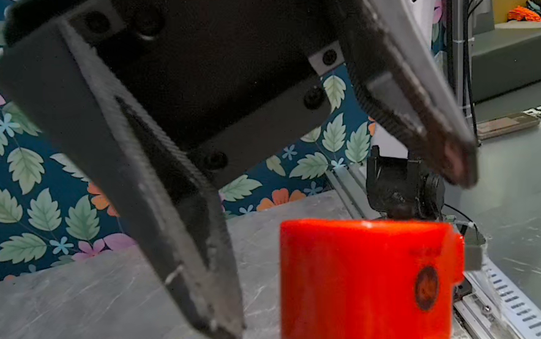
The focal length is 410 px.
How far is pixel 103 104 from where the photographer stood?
111 mm

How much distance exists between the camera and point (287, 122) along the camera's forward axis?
0.15m

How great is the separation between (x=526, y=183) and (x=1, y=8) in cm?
76.3

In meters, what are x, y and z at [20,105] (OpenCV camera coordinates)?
(-0.057, -0.013, 0.120)

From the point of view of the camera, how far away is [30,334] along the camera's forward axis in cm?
59.8

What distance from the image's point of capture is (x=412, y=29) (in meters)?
0.09

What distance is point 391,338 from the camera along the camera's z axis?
6.0 cm

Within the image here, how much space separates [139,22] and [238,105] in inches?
1.40

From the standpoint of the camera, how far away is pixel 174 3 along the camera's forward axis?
12.4 cm

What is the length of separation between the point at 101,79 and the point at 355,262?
0.08 metres

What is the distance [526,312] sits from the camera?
374 millimetres

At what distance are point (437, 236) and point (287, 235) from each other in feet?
0.08

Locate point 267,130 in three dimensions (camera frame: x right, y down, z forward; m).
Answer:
(0.001, -0.012, 0.150)

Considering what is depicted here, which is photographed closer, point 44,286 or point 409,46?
point 409,46

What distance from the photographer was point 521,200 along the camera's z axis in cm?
54.2

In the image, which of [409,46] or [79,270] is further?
[79,270]

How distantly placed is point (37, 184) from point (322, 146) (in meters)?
0.44

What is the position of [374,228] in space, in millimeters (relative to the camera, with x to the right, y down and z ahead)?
(16, 9, 62)

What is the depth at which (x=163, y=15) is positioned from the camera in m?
0.12

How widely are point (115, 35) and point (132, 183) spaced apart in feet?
0.14
